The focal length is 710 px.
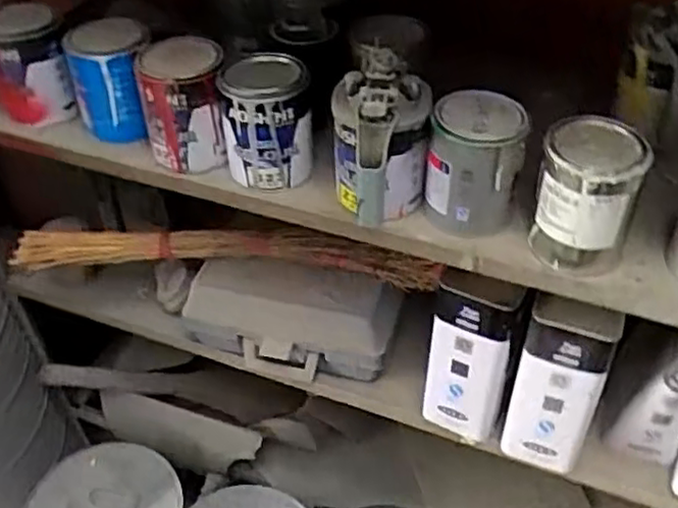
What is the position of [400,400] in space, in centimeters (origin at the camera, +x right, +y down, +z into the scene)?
(9.2, 21.9, 105.4)

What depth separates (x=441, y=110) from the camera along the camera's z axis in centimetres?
72.4

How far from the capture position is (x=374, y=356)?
40.12 inches

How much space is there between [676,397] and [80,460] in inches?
39.33

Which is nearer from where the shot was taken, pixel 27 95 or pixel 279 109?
pixel 279 109

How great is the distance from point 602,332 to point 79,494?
0.93 m

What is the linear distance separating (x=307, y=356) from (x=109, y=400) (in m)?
0.52

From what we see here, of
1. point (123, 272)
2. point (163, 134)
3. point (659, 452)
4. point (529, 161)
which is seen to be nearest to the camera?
point (529, 161)

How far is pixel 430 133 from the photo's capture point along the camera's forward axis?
0.74m

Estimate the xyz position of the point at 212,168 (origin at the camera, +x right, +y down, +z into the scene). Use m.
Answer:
(-0.155, -0.105, 0.878)

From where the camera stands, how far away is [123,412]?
137.6 cm

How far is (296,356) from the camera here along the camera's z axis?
3.466 ft

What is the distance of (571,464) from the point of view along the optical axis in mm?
949

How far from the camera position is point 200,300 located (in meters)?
1.06

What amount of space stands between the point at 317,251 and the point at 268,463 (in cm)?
51.1

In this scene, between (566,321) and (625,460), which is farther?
(625,460)

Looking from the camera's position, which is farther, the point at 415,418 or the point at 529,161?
the point at 415,418

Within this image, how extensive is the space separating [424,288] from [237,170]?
334 millimetres

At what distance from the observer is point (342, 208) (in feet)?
2.75

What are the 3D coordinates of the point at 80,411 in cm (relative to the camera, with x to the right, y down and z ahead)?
(-53.0, 32.4, 147.6)

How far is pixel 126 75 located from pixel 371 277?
0.44 metres

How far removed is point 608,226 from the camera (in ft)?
2.32

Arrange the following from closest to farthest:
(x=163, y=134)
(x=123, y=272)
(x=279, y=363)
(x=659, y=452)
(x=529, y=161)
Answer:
1. (x=529, y=161)
2. (x=163, y=134)
3. (x=659, y=452)
4. (x=279, y=363)
5. (x=123, y=272)
